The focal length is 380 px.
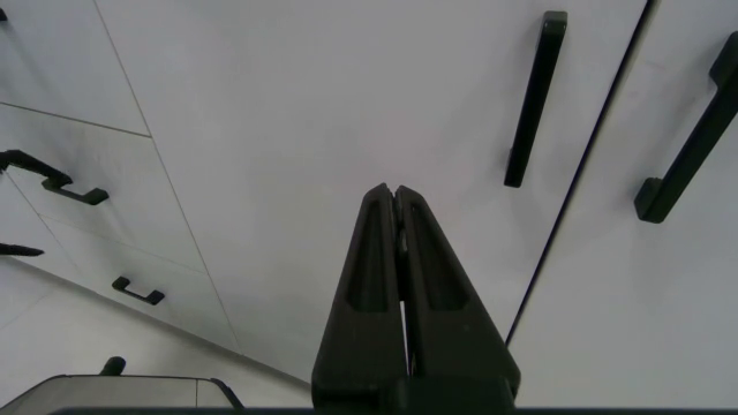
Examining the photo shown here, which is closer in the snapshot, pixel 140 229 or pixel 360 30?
pixel 360 30

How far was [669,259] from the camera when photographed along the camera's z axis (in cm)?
25.3

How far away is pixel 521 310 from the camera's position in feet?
1.105

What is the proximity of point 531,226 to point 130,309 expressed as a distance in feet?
2.924

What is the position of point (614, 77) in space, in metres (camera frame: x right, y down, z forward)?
(0.130, -0.070, 0.200)

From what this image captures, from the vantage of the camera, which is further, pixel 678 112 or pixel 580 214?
pixel 580 214

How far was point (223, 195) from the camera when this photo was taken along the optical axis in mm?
403

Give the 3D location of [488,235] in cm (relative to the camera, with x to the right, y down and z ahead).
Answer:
(9.4, 2.1, 30.0)

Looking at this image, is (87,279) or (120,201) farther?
(87,279)

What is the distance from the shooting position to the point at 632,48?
7.51 inches

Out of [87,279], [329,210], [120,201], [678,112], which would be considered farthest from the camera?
[87,279]

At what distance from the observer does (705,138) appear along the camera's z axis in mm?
183

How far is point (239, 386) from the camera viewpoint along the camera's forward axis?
0.714 metres

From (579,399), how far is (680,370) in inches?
3.97

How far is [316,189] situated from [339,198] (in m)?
0.024

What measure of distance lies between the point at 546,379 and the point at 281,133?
35.2 centimetres

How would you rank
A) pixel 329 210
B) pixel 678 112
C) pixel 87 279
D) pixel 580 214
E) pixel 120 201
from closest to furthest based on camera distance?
pixel 678 112 → pixel 580 214 → pixel 329 210 → pixel 120 201 → pixel 87 279

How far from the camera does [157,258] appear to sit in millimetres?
557

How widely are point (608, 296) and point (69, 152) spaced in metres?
0.601

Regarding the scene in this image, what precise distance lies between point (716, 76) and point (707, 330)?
20.6cm

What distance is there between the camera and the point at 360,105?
0.276 meters

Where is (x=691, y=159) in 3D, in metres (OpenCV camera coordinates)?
(0.163, -0.025, 0.191)

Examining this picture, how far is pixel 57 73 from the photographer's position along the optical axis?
14.96 inches
